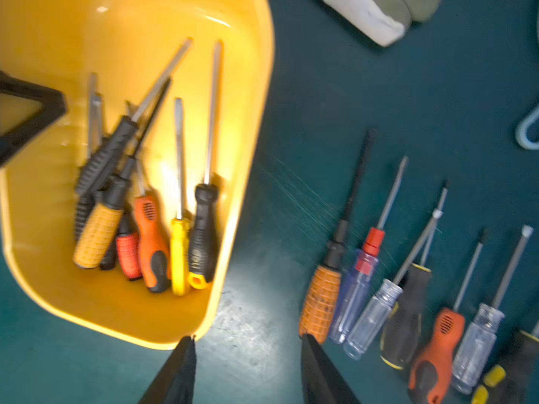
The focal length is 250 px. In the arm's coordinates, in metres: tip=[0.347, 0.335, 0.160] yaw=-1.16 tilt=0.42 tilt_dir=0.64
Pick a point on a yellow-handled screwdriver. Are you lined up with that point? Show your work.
Yellow-handled screwdriver: pixel (180, 223)
Going straight down, the gripper lands at: (256, 266)
Error right in the picture ≈ -0.065 m
Error up in the picture ≈ 0.039 m
Picture right, in the arm's axes = (cos(yaw), sin(yaw)) = (cos(-1.16), sin(-1.16)) = (0.399, -0.917)
Picture up, in the arm's axes = (-sin(yaw), cos(yaw)) = (0.917, 0.399)
Move = error right × picture right + error up × picture up = -0.065 × (0.399, -0.917) + 0.039 × (0.917, 0.399) = (0.010, 0.075) m
Target = tip + move = (0.347, 0.335) + (0.010, 0.075) = (0.357, 0.410) m
Distance to move = √(0.010² + 0.075²) = 0.076 m
Lined up (within 0.02 m)? 0.076 ≥ 0.02, so no
